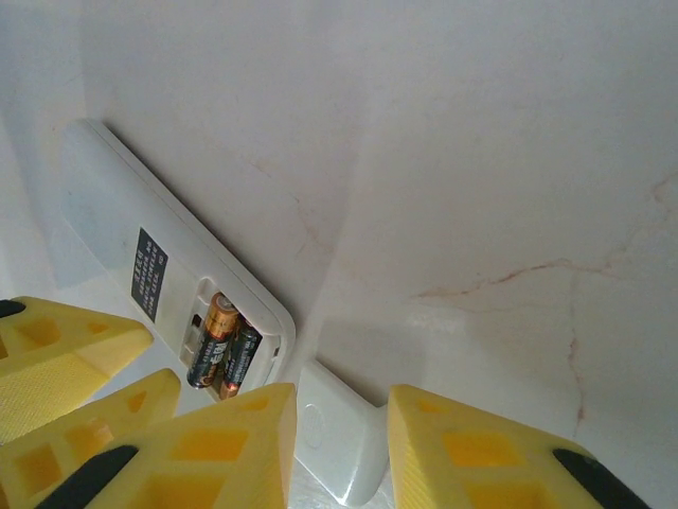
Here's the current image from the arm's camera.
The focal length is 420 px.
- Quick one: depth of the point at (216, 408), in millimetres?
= 76
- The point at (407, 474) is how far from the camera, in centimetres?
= 7.3
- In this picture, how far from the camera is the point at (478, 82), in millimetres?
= 85
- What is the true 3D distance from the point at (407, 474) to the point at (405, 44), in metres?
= 0.087
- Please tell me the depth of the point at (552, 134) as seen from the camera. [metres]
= 0.080
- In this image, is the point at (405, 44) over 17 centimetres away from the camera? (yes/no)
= No.
